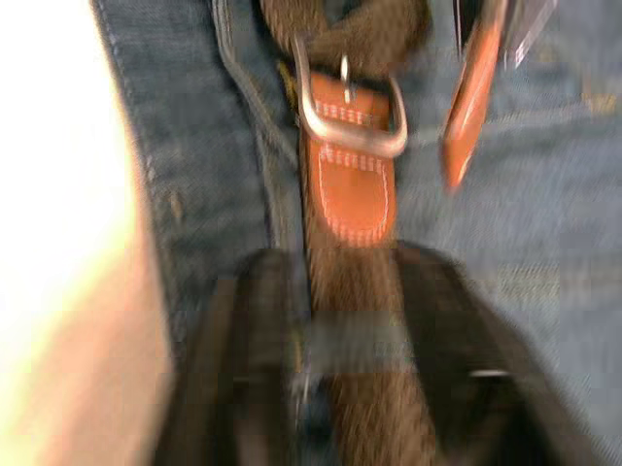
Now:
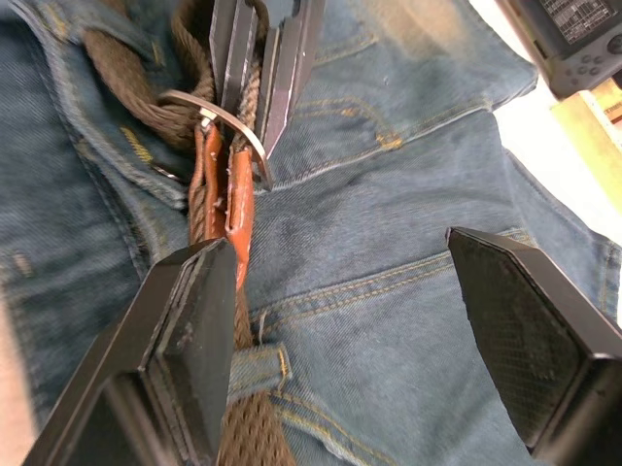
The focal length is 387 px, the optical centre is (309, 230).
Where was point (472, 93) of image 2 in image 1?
out of view
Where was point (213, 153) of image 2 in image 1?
moved
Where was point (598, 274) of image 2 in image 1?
out of view
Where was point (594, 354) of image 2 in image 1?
on the gripper
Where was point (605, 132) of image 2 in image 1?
out of view
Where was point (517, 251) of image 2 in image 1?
on the gripper
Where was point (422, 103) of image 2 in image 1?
out of view
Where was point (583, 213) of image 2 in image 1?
out of view
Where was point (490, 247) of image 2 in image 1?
on the gripper
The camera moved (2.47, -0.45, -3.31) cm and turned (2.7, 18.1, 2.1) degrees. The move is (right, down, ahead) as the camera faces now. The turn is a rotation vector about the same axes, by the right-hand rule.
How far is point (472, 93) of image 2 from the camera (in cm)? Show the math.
Same point in image 1: out of view, so can't triangulate
Depth ≈ 27.8 cm
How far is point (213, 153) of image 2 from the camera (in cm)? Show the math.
Same point in image 1: it moved, so can't triangulate
Depth ≈ 12.2 cm
